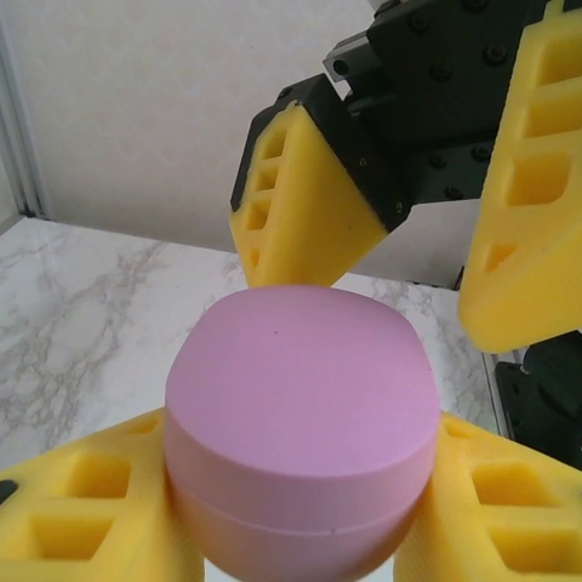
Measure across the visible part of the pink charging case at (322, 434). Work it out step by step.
Actual size ~ 3.6 cm
Endpoints: (164, 434), (437, 434)
Size in the image = 437 - 164 = 273 px
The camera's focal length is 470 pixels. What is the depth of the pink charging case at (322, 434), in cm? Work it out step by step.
Distance from the camera = focal length * actual size / size in the image = 470 * 3.6 / 273 = 6.2 cm
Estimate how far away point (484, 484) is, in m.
0.07
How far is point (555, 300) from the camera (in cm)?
8.4
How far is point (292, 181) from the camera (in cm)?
14.0
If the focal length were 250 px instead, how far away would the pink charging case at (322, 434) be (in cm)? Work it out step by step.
Distance from the camera = focal length * actual size / size in the image = 250 * 3.6 / 273 = 3.3 cm
